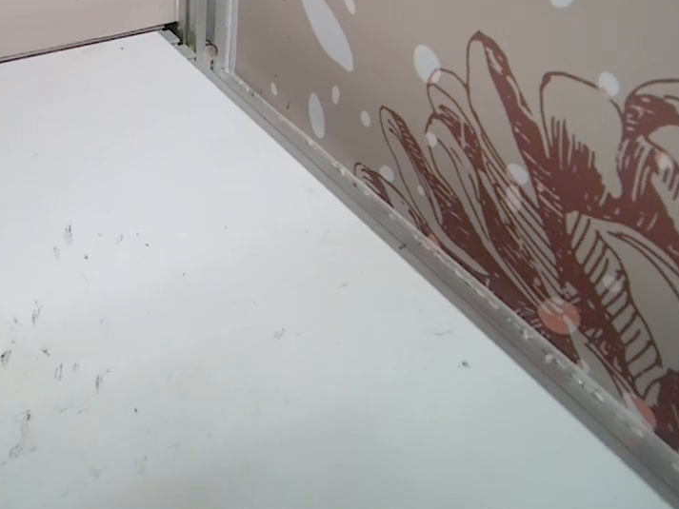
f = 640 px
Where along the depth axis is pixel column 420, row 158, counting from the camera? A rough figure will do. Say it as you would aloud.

three hundred ninety millimetres

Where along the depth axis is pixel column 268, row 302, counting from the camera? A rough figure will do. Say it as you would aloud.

two hundred eighty-nine millimetres

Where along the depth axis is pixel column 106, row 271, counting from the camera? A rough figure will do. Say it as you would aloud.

two hundred eighty-two millimetres

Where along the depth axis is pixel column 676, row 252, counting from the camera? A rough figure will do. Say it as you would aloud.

two hundred ninety-five millimetres

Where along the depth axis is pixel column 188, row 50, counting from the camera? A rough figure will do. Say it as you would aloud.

five hundred twelve millimetres

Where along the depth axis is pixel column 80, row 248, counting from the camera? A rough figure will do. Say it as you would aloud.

two hundred eighty-nine millimetres

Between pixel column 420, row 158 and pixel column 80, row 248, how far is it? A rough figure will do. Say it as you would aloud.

two hundred millimetres

